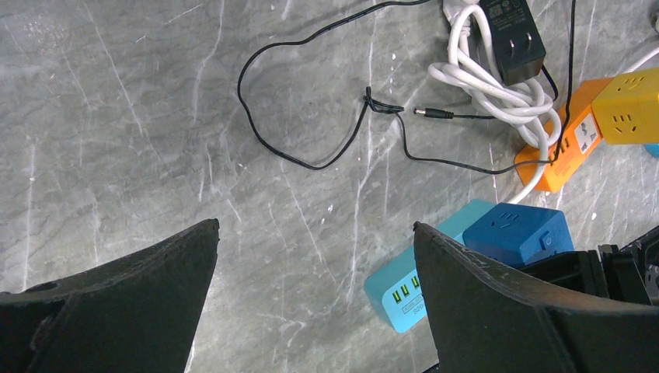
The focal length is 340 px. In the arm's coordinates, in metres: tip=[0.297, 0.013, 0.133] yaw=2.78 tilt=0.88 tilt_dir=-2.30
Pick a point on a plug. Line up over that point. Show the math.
Plug: at (517, 235)
Spot straight below the gripper: (259, 197)
Error right in the image ≈ 0.198 m
Error up in the image ≈ -0.030 m
Image right, in the arm's axes = (cos(yaw), sin(yaw)) = (cos(2.78), sin(2.78)) = (-0.935, 0.354)
Image up, in the arm's axes = (-sin(yaw), cos(yaw)) = (-0.354, -0.935)
Move = error right × image right + error up × image up = 0.198 × (-0.935, 0.354) + (-0.030) × (-0.354, -0.935) = (-0.175, 0.098) m
Goal = tip + move = (0.297, 0.013) + (-0.175, 0.098) = (0.122, 0.111) m
Length of the move = √((-0.175)² + 0.098²) = 0.201 m
Lined up already (within 0.02 m)? 0.201 ≥ 0.02, so no
